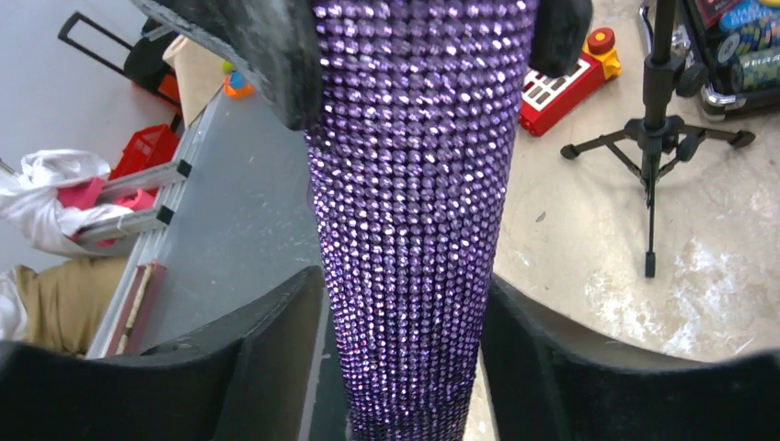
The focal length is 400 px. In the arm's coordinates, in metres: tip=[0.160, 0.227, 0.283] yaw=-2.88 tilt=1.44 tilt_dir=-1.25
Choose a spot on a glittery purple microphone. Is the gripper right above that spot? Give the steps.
Glittery purple microphone: at (410, 141)
Going straight down, the gripper lands at: (525, 415)
Gap right in the image ≈ 0.041 m, ignoring height (the point only appears left of the landing spot because of the viewpoint)
Gap up in the image ≈ -0.016 m, ignoring height (the point only appears above the landing spot because of the viewpoint)
Image right, in the arm's axes = (cos(yaw), sin(yaw)) = (cos(-2.88), sin(-2.88)) = (-0.966, -0.259)
Image up, in the arm's axes = (-sin(yaw), cos(yaw)) = (0.259, -0.966)
Move = gap right × image right + gap up × image up = 0.041 × (-0.966, -0.259) + (-0.016) × (0.259, -0.966) = (-0.044, 0.005) m
Target = tip + move = (0.160, 0.227) + (-0.044, 0.005) = (0.116, 0.232) m
Length of the move = √((-0.044)² + 0.005²) = 0.044 m
Lined up (within 0.02 m)? 0.044 ≥ 0.02, so no
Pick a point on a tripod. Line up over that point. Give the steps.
Tripod: at (654, 130)
Going straight down, the gripper lands at: (525, 415)
Gap right in the image ≈ 0.155 m
Gap up in the image ≈ 0.178 m
Image right, in the arm's axes = (cos(yaw), sin(yaw)) = (cos(-2.88), sin(-2.88)) = (-0.966, -0.259)
Image up, in the arm's axes = (-sin(yaw), cos(yaw)) = (0.259, -0.966)
Move = gap right × image right + gap up × image up = 0.155 × (-0.966, -0.259) + 0.178 × (0.259, -0.966) = (-0.104, -0.212) m
Target = tip + move = (0.160, 0.227) + (-0.104, -0.212) = (0.056, 0.015) m
Length of the move = √((-0.104)² + (-0.212)²) = 0.236 m
Lined up before the move (within 0.02 m)? 0.236 ≥ 0.02, so no
